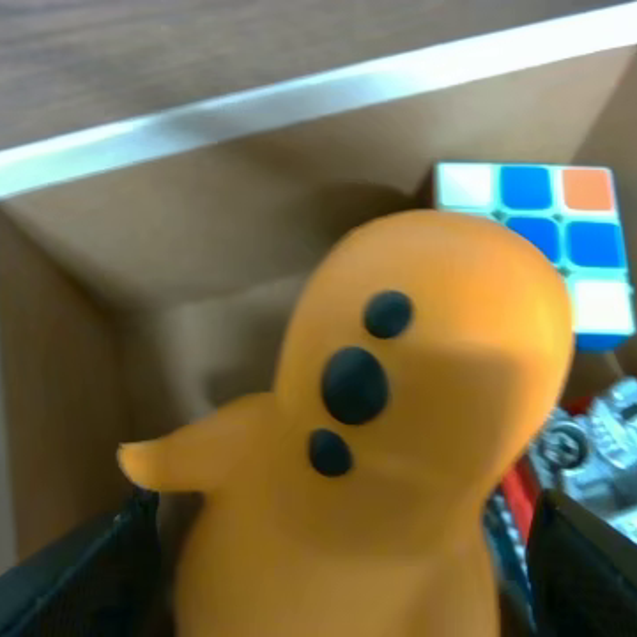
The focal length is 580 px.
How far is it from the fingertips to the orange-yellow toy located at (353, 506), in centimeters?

about 0.5 cm

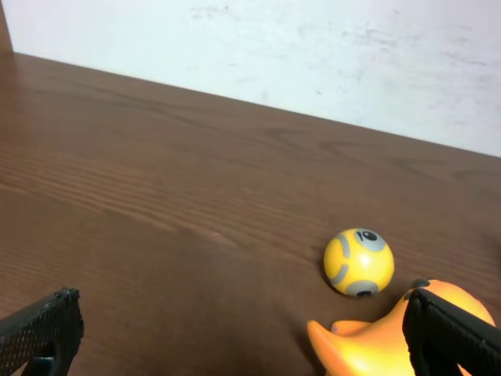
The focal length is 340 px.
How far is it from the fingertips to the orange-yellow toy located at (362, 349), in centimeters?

about 14.5 cm

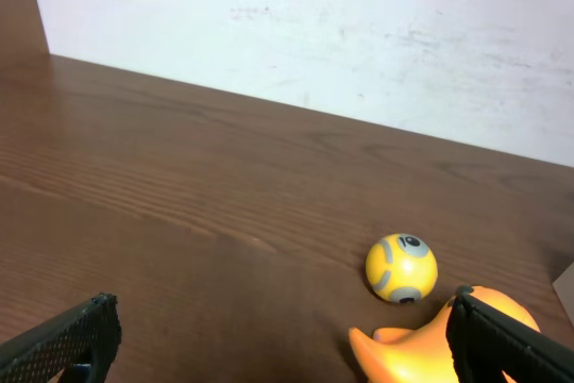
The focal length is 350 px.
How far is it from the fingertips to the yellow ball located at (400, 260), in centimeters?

about 20.4 cm

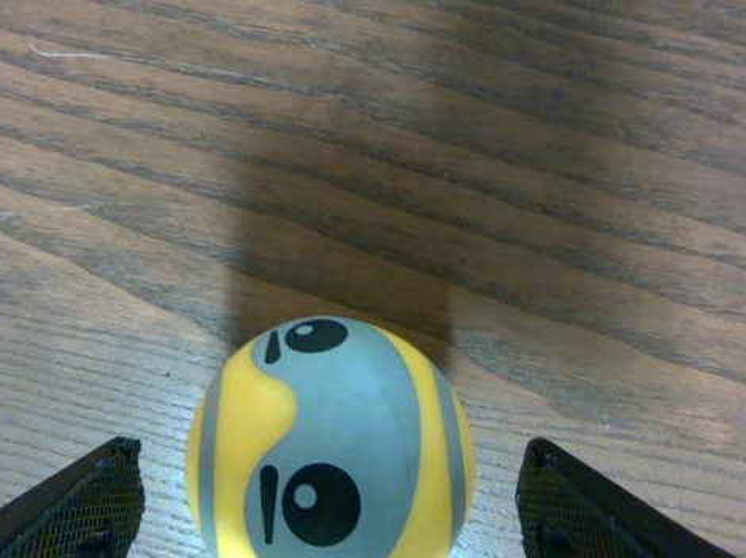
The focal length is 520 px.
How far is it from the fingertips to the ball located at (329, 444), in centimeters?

about 1.5 cm

